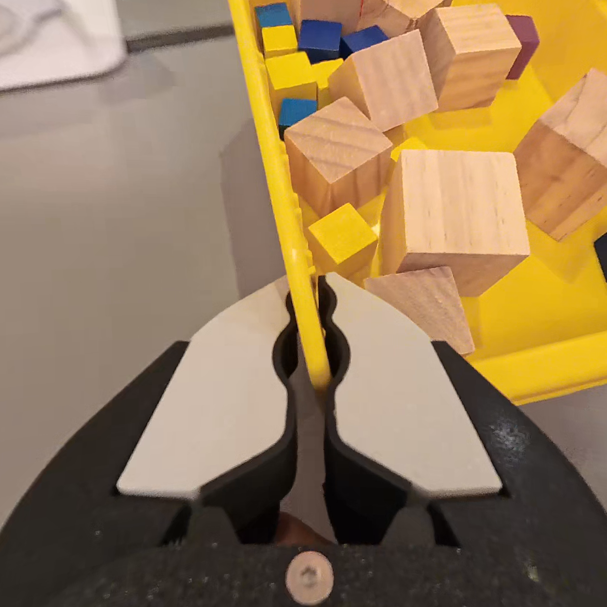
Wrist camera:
Q: The spot at 558,358 and the spot at 153,310: which of them is farther from the lens?
A: Looks like the spot at 153,310.
Q: How far would I have to move to get from the grey table @ 27,244 to the spot at 430,536 in a straight line? A rough figure will do.
A: Roughly 0.30 m.
Q: Distance, the spot at 357,178 to the spot at 153,310? A rough figure will do.
A: About 0.14 m apart.
Q: how far is the spot at 558,358 from the spot at 275,15 in real life
A rough figure will do.
A: My estimate is 0.25 m.
Q: How far into the scene is the grey table @ 27,244, counting from the camera? A rough figure will do.
A: Depth: 0.26 m.
Q: What's the depth of the spot at 91,86 in this frame? A rough figure will do.
A: 0.34 m.
Q: How far back from the lens is the spot at 275,15? A rough figure will do.
A: It's about 0.24 m away.
Q: Tell me how much more distant the spot at 357,178 is than the spot at 493,495. A rough figure will do.
A: Approximately 0.13 m.
